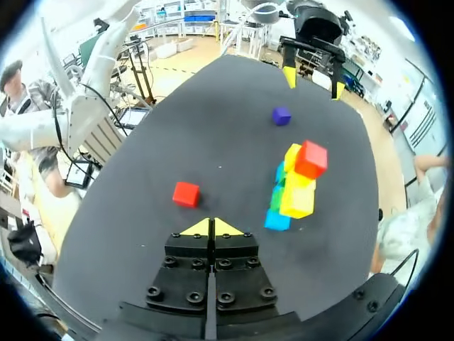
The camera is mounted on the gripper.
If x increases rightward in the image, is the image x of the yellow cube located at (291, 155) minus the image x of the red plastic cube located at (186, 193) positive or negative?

Positive

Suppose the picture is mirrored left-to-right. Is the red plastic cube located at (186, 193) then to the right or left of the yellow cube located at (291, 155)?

Right

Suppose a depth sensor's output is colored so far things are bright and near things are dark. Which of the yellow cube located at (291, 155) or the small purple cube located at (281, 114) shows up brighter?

The small purple cube

